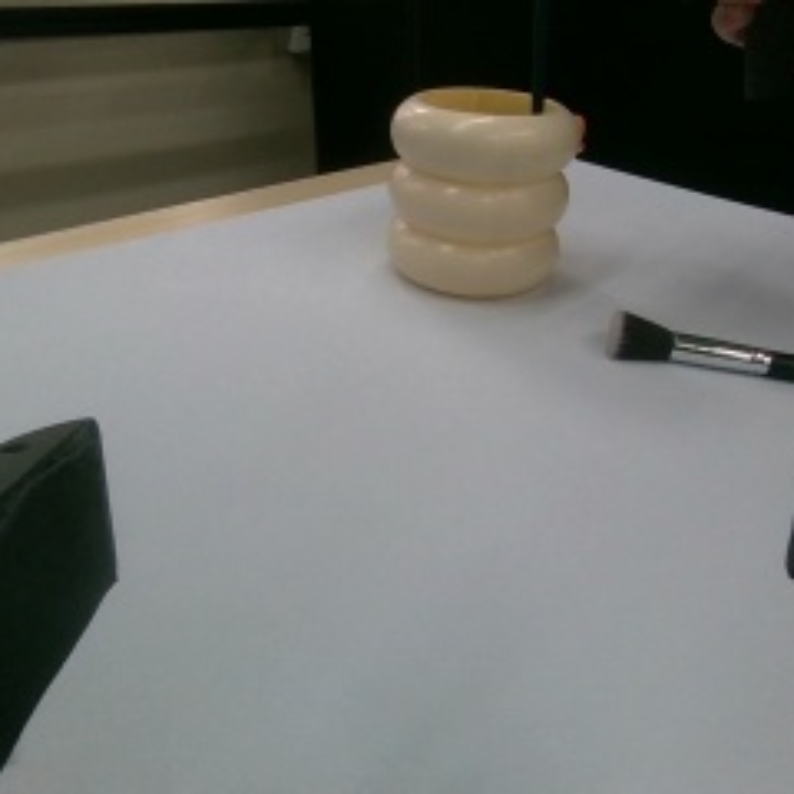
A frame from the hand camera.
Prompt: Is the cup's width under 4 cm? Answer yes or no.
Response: no

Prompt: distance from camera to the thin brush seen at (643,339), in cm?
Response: The distance from the camera to the thin brush seen at (643,339) comes out to 35.2 cm.

